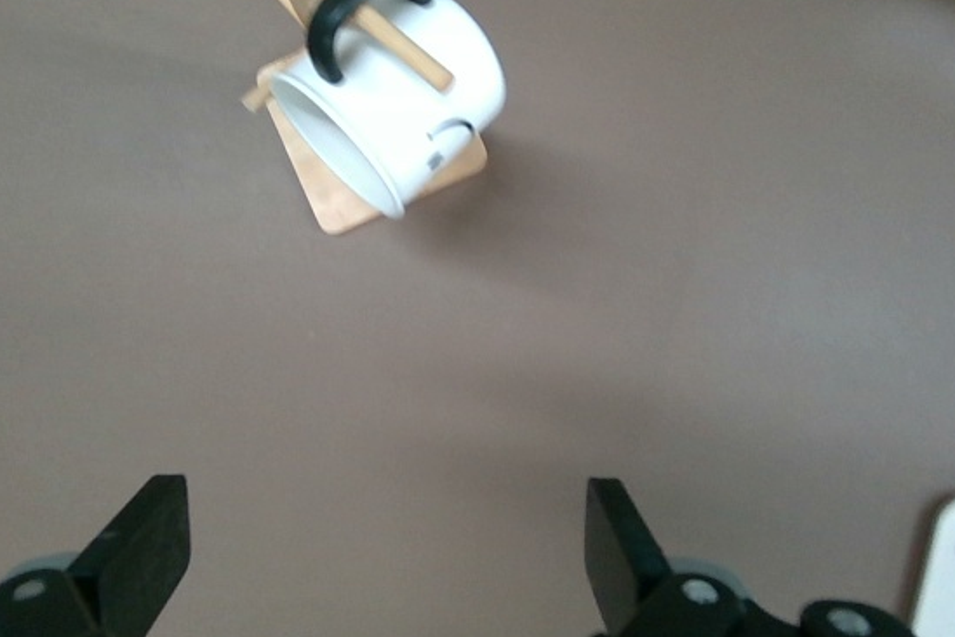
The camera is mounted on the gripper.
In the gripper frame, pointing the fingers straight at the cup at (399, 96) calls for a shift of 0.4 cm to the left and 12.4 cm up.
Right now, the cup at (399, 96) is 20.1 cm from the gripper tips.
